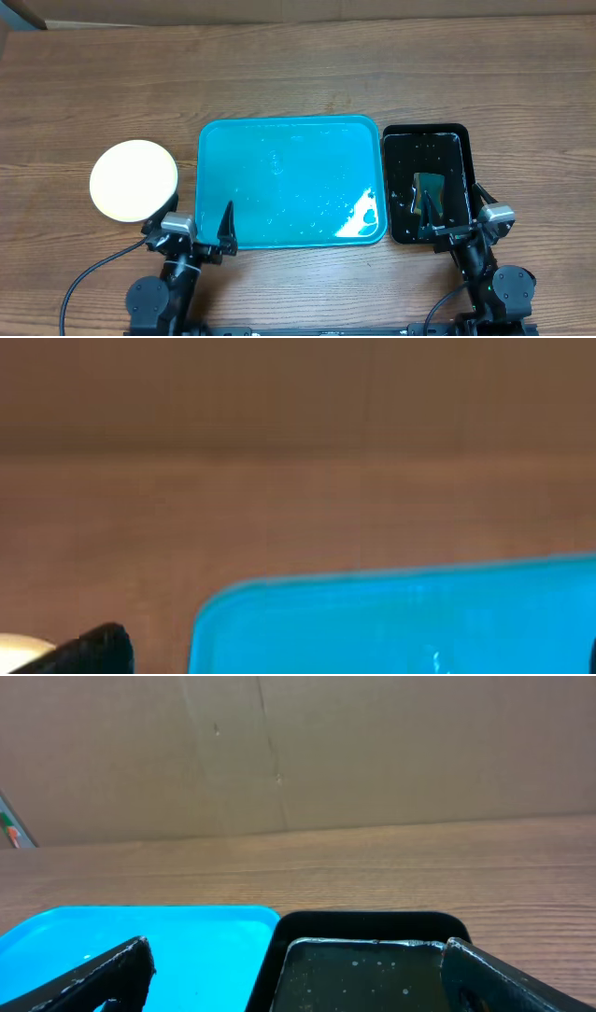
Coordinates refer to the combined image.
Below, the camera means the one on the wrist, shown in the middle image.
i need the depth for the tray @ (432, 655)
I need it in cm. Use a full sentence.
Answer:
From where the picture was taken, the tray @ (432, 655) is about 35.4 cm away.
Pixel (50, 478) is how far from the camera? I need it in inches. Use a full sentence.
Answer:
The z-distance from the camera to pixel (50, 478) is 23.2 in.
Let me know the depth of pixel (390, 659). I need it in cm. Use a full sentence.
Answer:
From the lens, pixel (390, 659) is about 35.1 cm away.
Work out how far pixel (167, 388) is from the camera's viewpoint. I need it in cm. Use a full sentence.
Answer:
Seen from the camera, pixel (167, 388) lies at a depth of 59.6 cm.
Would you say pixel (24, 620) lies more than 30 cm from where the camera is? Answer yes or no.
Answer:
Yes
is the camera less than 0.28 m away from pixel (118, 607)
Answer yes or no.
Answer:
No
